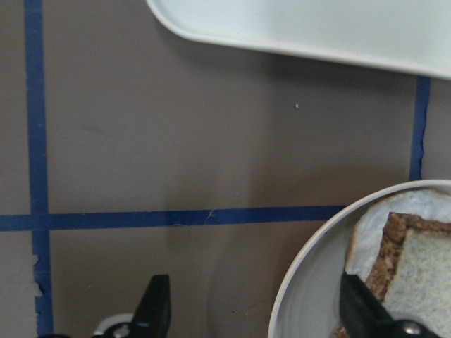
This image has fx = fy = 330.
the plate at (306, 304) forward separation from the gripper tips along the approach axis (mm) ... 51
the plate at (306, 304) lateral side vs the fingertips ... right
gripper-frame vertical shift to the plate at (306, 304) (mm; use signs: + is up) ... -37
